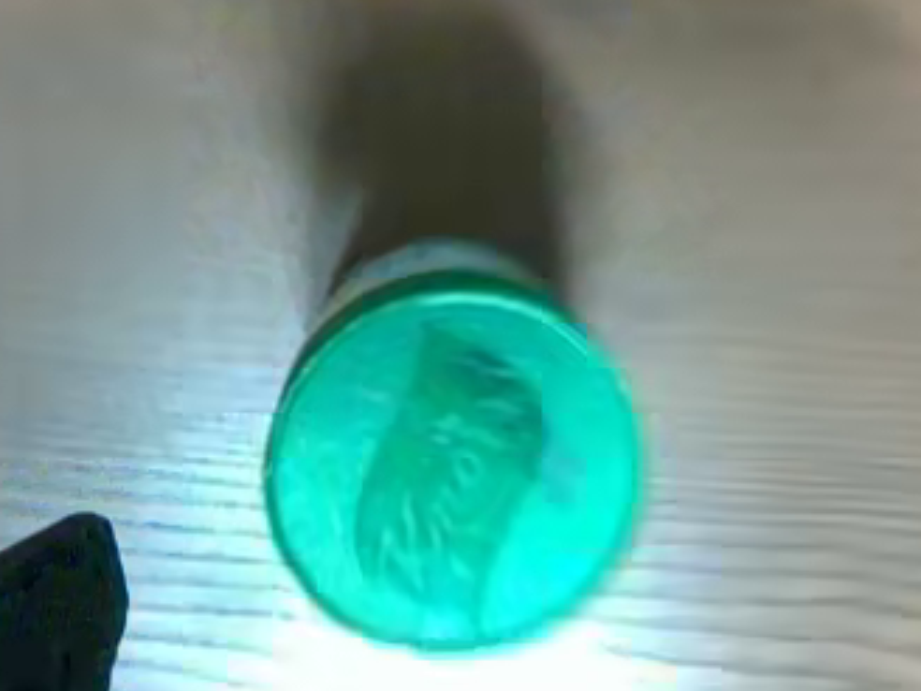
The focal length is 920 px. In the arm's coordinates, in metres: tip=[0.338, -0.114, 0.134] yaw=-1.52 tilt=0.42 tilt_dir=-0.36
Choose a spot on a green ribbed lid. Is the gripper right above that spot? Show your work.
Green ribbed lid: pixel (459, 445)
Going straight down, the gripper lands at: (480, 422)
Gap right in the image: about -0.003 m
Gap up in the image: about -0.004 m
Image right, in the arm's axes = (cos(yaw), sin(yaw)) = (cos(-1.52), sin(-1.52)) = (0.051, -0.999)
Image up, in the arm's axes = (-sin(yaw), cos(yaw)) = (0.999, 0.051)
Move = gap right * image right + gap up * image up = -0.003 * (0.051, -0.999) + (-0.004) * (0.999, 0.051) = (-0.004, 0.003) m
Target = tip + move = (0.338, -0.114) + (-0.004, 0.003) = (0.334, -0.111) m
Distance to move = sqrt((-0.004)^2 + 0.003^2) = 0.005 m
Lined up (within 0.02 m)? 0.005 < 0.02, so yes
